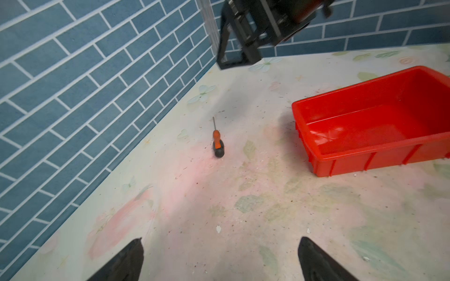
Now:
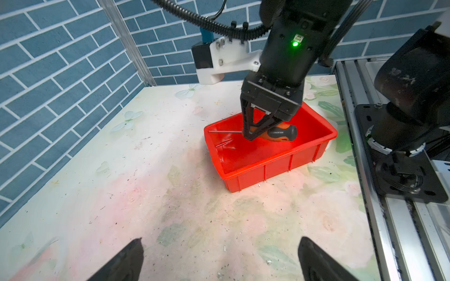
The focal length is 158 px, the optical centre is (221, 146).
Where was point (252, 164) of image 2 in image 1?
[358, 149]
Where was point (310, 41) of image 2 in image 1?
moved
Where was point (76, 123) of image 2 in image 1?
[162, 93]
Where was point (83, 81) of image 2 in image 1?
[169, 55]
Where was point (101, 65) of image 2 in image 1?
[183, 39]
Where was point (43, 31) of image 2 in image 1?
[146, 8]
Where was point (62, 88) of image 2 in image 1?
[155, 61]
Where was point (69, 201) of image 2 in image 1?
[159, 157]
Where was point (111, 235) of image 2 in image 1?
[193, 191]
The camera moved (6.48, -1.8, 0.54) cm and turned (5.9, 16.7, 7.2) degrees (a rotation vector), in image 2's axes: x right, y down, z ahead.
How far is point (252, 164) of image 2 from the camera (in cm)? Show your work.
Same point in image 1: (358, 149)
Lens distortion: small
Corrected for the turn = (358, 149) rotated by (-5.9, -16.7, -7.2) degrees = (293, 152)
Shift in x = 293 - 252 = 41 px
Pixels from centre = 293 - 221 = 72 px
Depth = (focal length * move right - pixels from centre * move ahead) / shift = (158 * 6.48 - 72 * 0.54) / 41 = (1023.84 - 38.88) / 41 = 984.96 / 41 = 24.0 cm
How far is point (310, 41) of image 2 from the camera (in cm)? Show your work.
Same point in image 1: it moved, so can't triangulate
Estimated depth ≈ 15.0 cm
